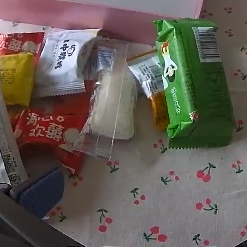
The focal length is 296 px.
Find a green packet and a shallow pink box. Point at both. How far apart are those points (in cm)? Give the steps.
Green packet: at (194, 84), depth ≈ 22.3 cm
Shallow pink box: at (96, 9), depth ≈ 27.9 cm
Difference in the image plane ≈ 11.7 cm
Depth difference = 27.9 - 22.3 = 5.6 cm
Distance = √(difference in the image plane² + depth difference²) = √(11.7² + 5.6²) = 13.0 cm
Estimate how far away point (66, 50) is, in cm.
27.2
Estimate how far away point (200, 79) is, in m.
0.225
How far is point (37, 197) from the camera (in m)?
0.097
